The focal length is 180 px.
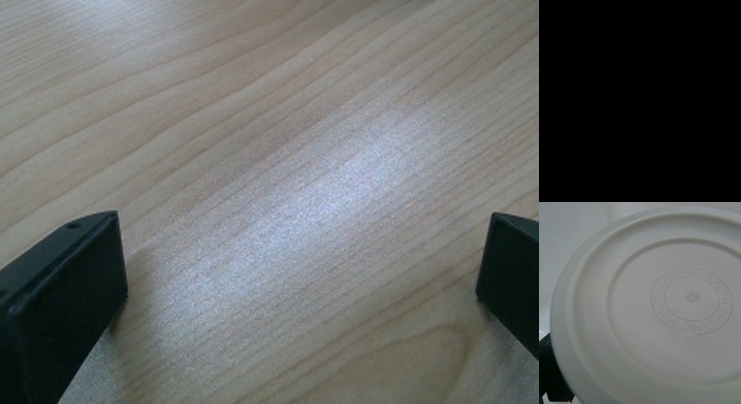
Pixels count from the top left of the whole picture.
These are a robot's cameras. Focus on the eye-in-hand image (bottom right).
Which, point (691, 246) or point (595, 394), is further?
point (691, 246)

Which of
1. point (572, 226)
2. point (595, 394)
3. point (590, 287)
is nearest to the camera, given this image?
point (595, 394)

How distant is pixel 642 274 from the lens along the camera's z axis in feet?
0.294

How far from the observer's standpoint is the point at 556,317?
2.83 inches

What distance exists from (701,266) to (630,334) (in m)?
0.049

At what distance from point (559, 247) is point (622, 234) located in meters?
0.081

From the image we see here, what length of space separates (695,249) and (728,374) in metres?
0.064

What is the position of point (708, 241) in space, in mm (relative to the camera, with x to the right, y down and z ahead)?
(37, -33, 95)

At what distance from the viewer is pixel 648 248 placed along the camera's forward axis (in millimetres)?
96

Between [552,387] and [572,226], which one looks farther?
[572,226]

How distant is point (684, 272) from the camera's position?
89 mm

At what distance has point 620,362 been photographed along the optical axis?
6.6 centimetres

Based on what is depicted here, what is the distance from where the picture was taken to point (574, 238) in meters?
0.161

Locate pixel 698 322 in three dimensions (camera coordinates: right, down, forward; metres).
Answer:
(0.025, 0.008, 0.076)

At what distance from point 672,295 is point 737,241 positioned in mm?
47

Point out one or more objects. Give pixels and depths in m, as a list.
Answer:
- round white plate (690, 306): 0.080 m

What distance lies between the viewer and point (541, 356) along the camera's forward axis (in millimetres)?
70

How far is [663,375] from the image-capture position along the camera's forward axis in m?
0.064
